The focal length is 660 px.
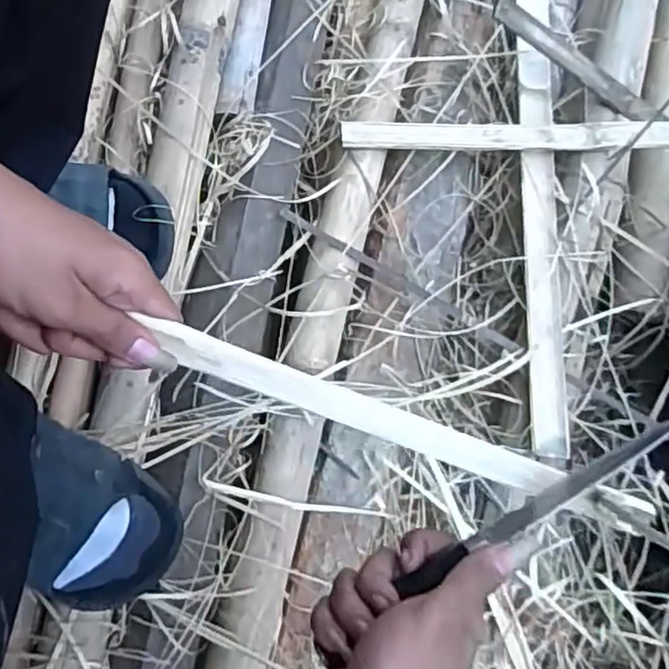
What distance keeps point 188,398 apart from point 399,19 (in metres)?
0.456

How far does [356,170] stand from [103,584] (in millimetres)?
423

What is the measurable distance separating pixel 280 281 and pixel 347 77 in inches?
8.78

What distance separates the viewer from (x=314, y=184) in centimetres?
68.0

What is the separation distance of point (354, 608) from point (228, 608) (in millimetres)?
222

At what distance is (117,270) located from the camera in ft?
1.003

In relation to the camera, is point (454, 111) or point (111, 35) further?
point (454, 111)

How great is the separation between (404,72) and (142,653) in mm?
575

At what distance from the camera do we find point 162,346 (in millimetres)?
335

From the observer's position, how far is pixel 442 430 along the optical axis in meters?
0.387

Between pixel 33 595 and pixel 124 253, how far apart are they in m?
0.388

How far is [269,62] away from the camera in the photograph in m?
0.633

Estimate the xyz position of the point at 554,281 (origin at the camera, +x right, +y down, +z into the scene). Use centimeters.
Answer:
(21.3, -5.9, 69.7)

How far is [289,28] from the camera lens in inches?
25.00

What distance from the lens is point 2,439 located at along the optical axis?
0.460 m

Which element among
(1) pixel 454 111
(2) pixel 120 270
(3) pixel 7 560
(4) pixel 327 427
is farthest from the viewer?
(1) pixel 454 111

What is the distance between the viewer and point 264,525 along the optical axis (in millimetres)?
586

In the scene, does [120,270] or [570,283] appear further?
[570,283]

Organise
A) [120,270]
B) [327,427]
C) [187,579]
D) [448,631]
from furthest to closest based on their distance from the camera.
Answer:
[327,427] > [187,579] > [448,631] > [120,270]

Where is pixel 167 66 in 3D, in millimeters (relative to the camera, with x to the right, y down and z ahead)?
(-160, -257, 587)

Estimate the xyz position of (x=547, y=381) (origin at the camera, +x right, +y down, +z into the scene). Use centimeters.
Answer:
(20.1, 3.8, 69.8)

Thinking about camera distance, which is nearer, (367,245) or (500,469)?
(500,469)

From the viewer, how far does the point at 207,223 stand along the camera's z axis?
62.6cm
